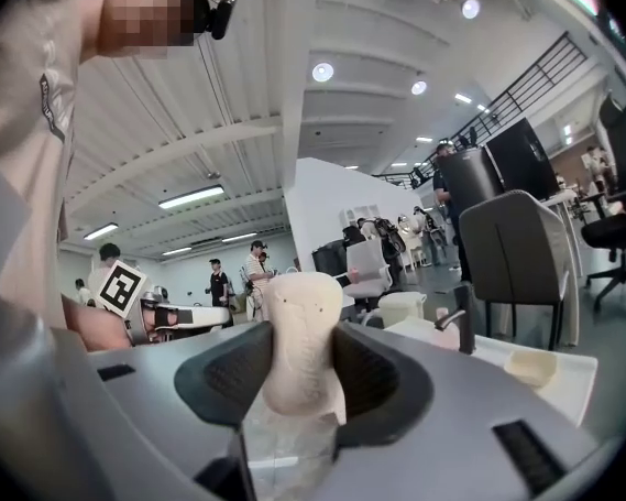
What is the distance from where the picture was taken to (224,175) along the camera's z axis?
244.2 cm

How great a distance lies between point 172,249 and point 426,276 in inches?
252.36

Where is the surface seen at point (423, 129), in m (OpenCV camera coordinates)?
(4.483, -4.762, 5.031)

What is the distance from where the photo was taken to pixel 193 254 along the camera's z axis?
14.375ft

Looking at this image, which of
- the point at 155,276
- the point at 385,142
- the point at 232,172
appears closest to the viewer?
the point at 232,172

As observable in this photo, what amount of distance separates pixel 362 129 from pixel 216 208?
6.39 meters

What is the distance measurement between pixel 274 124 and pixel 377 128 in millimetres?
6481

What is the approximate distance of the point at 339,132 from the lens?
18.904 feet

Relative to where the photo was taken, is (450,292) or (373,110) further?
(373,110)

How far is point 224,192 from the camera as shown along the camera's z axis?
2.87 m

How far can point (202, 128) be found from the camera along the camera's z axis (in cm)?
142.5

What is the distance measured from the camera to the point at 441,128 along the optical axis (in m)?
4.77

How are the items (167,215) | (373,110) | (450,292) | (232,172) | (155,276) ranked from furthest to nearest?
(373,110)
(155,276)
(167,215)
(232,172)
(450,292)

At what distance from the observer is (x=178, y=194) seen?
7.940 ft

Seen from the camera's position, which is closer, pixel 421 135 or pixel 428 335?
pixel 428 335

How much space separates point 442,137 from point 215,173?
8511mm

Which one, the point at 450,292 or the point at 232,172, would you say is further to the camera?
the point at 232,172

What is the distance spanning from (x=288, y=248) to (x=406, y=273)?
3.33 metres

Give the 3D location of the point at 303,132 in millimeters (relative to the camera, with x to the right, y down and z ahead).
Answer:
(-330, -4415, 5372)

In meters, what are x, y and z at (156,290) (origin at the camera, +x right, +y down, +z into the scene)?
(-0.235, 0.063, 0.189)

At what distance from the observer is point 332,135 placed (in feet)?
19.27

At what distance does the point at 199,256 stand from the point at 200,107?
4327mm

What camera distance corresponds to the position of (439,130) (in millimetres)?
4906
